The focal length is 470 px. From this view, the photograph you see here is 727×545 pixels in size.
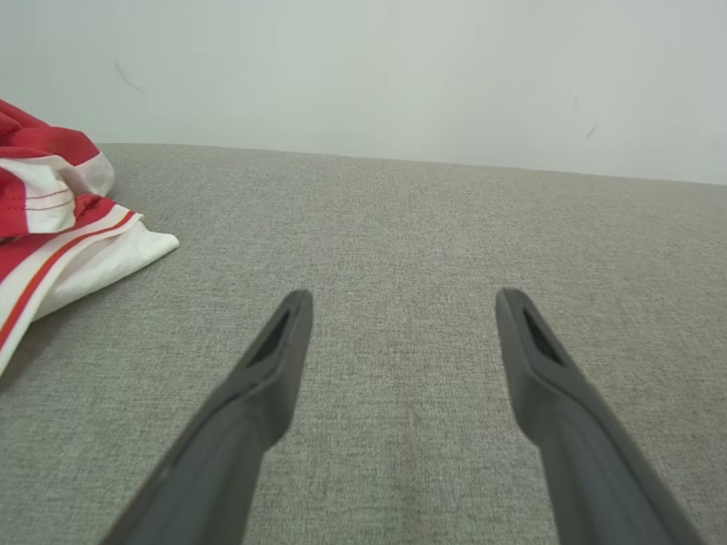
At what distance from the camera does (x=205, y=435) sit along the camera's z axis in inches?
2.79

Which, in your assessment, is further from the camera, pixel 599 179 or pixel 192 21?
pixel 192 21

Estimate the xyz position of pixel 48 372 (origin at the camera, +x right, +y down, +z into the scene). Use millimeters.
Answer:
(-132, 42, 202)

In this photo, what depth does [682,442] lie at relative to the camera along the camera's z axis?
183mm

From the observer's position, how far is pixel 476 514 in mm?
162

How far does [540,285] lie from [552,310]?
0.069 ft

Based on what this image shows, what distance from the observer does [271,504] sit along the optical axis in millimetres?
164

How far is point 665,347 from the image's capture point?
0.724 ft

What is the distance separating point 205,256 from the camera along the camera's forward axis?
0.871 feet

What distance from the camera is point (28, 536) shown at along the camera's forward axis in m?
0.16

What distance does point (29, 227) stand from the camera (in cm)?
20.8

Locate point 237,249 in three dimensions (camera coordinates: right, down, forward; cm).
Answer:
(-7.2, -1.3, 27.2)

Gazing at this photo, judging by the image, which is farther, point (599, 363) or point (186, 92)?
point (186, 92)

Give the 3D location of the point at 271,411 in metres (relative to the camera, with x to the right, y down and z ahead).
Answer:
(-0.016, 0.024, 0.082)

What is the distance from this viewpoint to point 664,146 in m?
0.57

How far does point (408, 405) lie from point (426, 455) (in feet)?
0.07

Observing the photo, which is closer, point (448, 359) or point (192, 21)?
point (448, 359)

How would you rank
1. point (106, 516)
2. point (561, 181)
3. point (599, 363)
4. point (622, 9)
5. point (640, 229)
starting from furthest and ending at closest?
point (622, 9), point (561, 181), point (640, 229), point (599, 363), point (106, 516)

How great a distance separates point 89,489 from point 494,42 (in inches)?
21.40

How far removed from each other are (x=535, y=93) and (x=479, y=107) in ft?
0.23

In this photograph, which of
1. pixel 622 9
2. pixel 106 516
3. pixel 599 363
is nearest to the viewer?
pixel 106 516

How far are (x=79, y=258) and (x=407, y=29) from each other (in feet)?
1.41

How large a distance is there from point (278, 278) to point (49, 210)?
106mm
